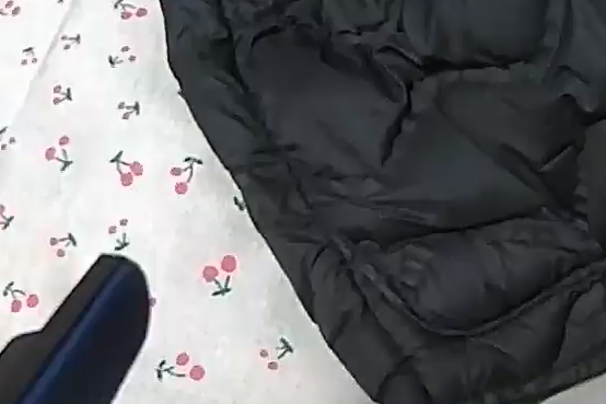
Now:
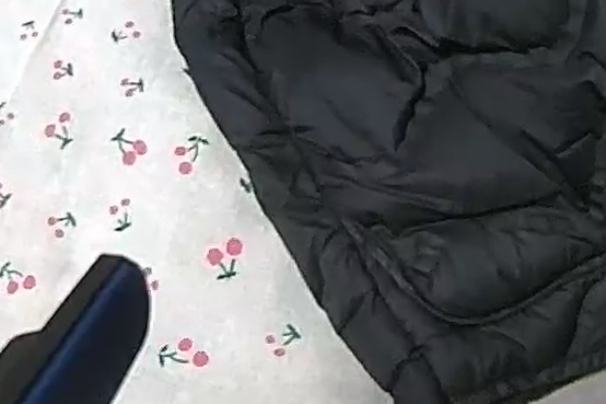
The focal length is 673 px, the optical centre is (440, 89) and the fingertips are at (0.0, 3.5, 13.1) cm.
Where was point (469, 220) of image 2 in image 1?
[456, 234]
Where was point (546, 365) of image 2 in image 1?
[534, 375]
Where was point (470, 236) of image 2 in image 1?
[457, 250]
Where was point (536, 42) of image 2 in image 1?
[516, 57]
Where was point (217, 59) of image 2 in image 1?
[209, 82]
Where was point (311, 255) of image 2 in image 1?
[302, 271]
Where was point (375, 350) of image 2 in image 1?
[365, 363]
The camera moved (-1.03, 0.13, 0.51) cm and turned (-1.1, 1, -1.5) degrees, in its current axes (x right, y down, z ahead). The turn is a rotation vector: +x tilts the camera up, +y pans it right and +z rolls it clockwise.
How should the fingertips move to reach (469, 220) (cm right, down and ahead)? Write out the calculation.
Match in image 1: (456, 234)
Lens distortion: small
Corrected for the turn = (456, 234) rotated by (1.1, -1, 1.5) degrees = (441, 221)
Parallax in x = 441 - 469 = -28 px
Pixels from centre = 441 - 440 = 1 px
Depth = (focal length · move right - pixels from centre · move ahead) / parallax = (673 · (-1.03) - 1 · 0.51) / (-28) = (-693.19 - 0.51) / (-28) = -693.7 / (-28) = 24.8 cm
Right of the camera = (x - centre x) · depth / focal length = (469 - 440) · 24.8 / 673 = 1.1 cm
Down from the camera = (y - centre y) · depth / focal length = (220 - 89) · 24.8 / 673 = 4.8 cm
Offset = (right, down, depth) - fingertips = (1.1, 4.8, 24.8) - (0.0, 3.5, 13.1) = (1.1, 1.3, 11.7) cm
Between the fingers? no
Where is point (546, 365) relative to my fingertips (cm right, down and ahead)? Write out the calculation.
Match in image 1: (534, 375)
Lens distortion: large, but it mostly cancels out here
Corrected for the turn = (534, 375) rotated by (1.1, -1, 1.5) degrees = (514, 361)
Parallax in x = 514 - 546 = -32 px
Pixels from centre = 514 - 440 = 74 px
Depth = (focal length · move right - pixels from centre · move ahead) / parallax = (673 · (-1.03) - 74 · 0.51) / (-32) = (-693.19 - 37.74) / (-32) = -730.93 / (-32) = 22.8 cm
Right of the camera ≈ 3.8 cm
Down from the camera ≈ 10.0 cm
Offset = (right, down, depth) - fingertips = (3.8, 10.0, 22.8) - (0.0, 3.5, 13.1) = (3.8, 6.5, 9.7) cm
Between the fingers? no
